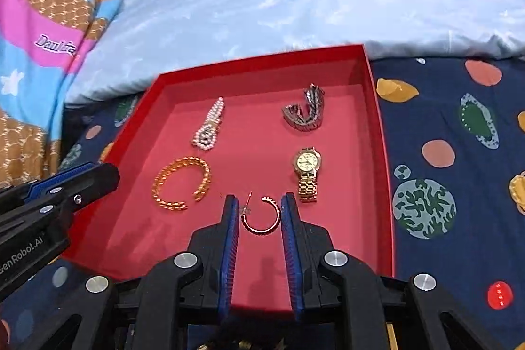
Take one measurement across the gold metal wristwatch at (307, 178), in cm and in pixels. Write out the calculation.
Physical size: about 4.5 cm
Edges: (307, 147), (307, 202)
Size in pixels = 202 - 147 = 55 px
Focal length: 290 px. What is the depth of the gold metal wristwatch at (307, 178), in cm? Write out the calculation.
Distance from the camera = focal length * physical size / size in pixels = 290 * 4.5 / 55 = 23.7 cm
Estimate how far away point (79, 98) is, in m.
0.420
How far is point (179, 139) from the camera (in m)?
0.315
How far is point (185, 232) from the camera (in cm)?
22.8
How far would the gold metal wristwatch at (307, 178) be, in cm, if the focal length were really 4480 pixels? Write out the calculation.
Distance from the camera = focal length * physical size / size in pixels = 4480 * 4.5 / 55 = 366.5 cm
